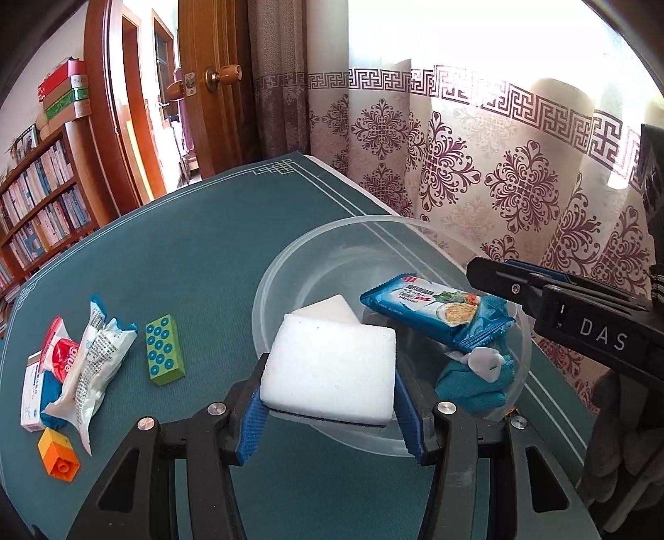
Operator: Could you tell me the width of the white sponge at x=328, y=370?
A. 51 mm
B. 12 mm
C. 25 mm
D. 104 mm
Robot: A. 51 mm
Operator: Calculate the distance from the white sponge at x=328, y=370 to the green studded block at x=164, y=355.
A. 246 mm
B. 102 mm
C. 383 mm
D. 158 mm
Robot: D. 158 mm
